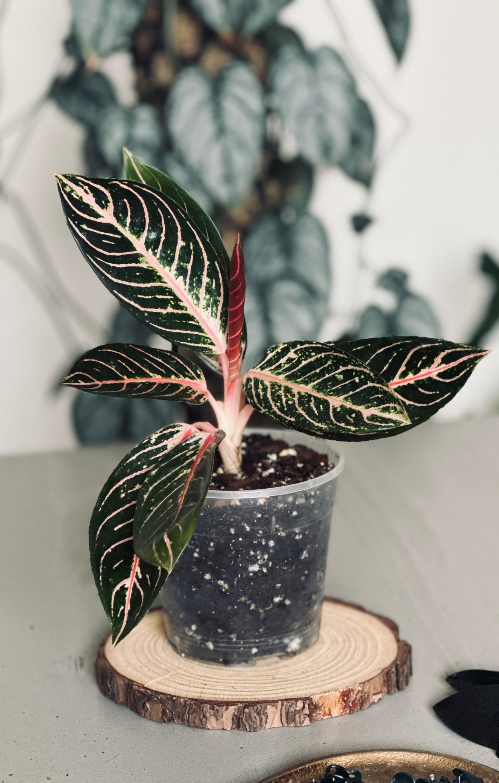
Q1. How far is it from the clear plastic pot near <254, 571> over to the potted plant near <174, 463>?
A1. Roughly 9.4 cm.

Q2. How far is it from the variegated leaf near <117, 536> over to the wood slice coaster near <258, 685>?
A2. Roughly 13.9 cm.

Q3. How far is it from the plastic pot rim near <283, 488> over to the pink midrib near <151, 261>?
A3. Roughly 16.5 cm.

